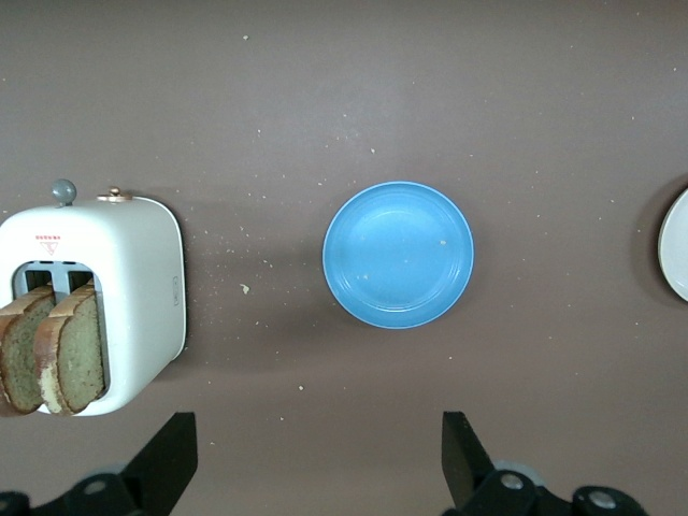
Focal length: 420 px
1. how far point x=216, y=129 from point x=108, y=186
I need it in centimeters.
About 16.4 cm
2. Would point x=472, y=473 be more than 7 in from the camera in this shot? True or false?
False
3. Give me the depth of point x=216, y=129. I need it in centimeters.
About 53.4 cm
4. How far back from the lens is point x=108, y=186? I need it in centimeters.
About 54.5 cm
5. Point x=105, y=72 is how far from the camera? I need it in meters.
About 0.518 m
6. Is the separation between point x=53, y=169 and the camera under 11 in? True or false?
False
